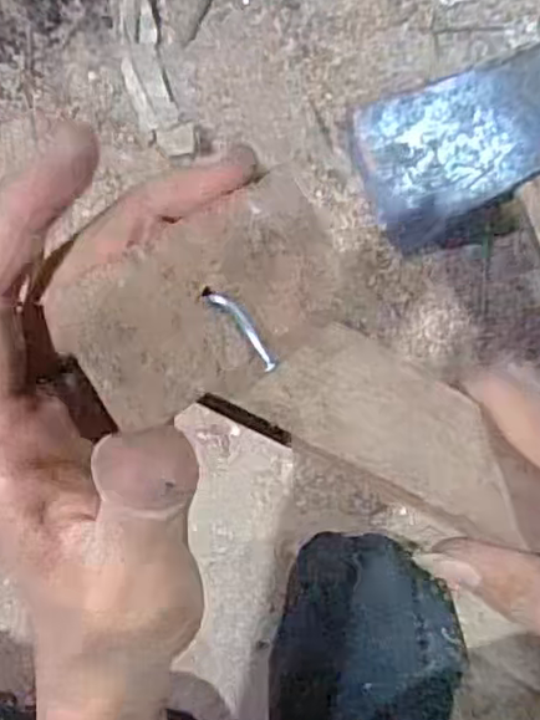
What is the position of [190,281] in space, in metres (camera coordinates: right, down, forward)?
(-0.018, -0.017, 0.181)

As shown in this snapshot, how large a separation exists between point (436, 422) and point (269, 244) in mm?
75

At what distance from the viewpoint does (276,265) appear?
0.647ft

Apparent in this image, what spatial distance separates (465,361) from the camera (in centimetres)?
46.3

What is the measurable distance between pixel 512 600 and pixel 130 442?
13.8 centimetres

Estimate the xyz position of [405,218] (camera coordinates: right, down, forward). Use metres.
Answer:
(0.069, -0.073, 0.460)

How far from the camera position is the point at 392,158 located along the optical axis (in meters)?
0.457

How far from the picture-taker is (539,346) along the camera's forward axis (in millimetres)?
465

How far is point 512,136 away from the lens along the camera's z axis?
1.445 ft

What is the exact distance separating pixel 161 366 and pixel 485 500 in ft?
0.382

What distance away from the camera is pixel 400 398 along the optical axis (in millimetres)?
228

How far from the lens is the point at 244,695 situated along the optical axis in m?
0.436

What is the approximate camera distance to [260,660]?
0.438 m

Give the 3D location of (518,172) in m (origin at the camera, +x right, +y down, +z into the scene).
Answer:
(0.121, -0.091, 0.442)

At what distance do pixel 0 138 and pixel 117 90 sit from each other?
6.8 centimetres

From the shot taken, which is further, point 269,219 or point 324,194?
point 324,194

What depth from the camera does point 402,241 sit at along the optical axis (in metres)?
0.464

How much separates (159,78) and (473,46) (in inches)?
6.63

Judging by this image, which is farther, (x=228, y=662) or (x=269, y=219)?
(x=228, y=662)

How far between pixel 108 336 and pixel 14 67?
12.91 inches
